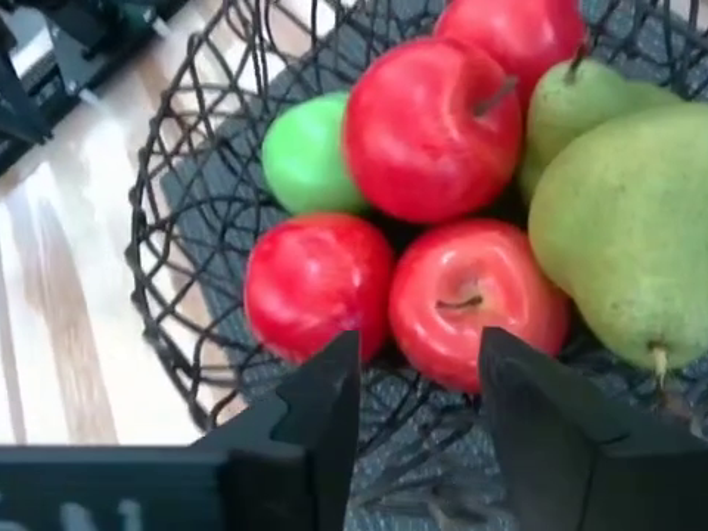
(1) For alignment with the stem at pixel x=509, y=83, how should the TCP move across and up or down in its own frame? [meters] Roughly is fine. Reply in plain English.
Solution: Aligning the claw with the stem at pixel x=509, y=83 in the gripper frame takes 0.05 meters to the right and 0.06 meters up.
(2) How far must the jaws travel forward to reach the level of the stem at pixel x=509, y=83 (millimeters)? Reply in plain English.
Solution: Measured along the approach axis, the fingertips are short of the stem at pixel x=509, y=83 by 128 millimeters.
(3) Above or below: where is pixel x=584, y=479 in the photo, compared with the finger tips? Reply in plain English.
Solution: In the photo, pixel x=584, y=479 is below the finger tips.
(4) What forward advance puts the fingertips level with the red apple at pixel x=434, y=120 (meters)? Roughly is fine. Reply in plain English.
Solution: The forward offset of the red apple at pixel x=434, y=120 from the gripper's fingertips along the approach axis is 0.11 meters.
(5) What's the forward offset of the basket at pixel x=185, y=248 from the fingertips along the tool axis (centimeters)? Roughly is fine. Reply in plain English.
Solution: For the fingertips to be even with the basket at pixel x=185, y=248, the arm must advance 27 centimeters.
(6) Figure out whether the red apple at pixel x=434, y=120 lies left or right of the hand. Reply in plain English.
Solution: Horizontally, the red apple at pixel x=434, y=120 is offset from the gripper to the right.
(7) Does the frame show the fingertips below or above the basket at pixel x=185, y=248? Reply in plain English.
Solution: The fingertips appear below the basket at pixel x=185, y=248 in the frame.
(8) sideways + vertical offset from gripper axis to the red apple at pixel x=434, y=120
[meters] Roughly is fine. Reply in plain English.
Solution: To line the gripper up with the red apple at pixel x=434, y=120 in its own frame, it should move 0.01 meters to the right and 0.04 meters up.
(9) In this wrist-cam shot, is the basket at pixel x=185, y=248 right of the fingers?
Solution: no
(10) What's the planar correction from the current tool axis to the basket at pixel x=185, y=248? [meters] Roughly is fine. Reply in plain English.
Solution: To line the gripper up with the basket at pixel x=185, y=248 in its own frame, it should move 0.17 meters to the left and 0.07 meters down.
